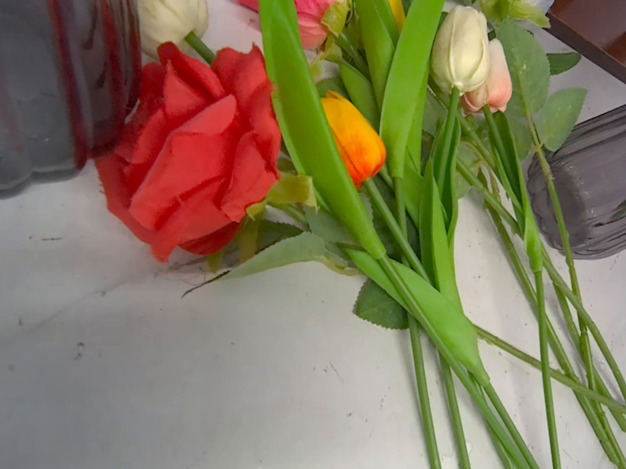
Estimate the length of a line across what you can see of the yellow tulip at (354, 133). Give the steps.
Real span ≈ 4.1 cm
Edge pixels: (336, 93), (373, 174)
Span in pixels = √((373 - 336)² + (174 - 93)²) = 89 px
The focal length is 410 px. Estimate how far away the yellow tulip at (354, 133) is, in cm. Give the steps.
Distance from the camera = focal length · real span / span in pixels = 410 · 4.1 / 89 = 18.9 cm
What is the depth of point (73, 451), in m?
0.140
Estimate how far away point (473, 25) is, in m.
0.238
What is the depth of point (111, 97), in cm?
13.5
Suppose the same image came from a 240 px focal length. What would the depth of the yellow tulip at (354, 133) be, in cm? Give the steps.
Distance from the camera = focal length · real span / span in pixels = 240 · 4.1 / 89 = 11.1 cm
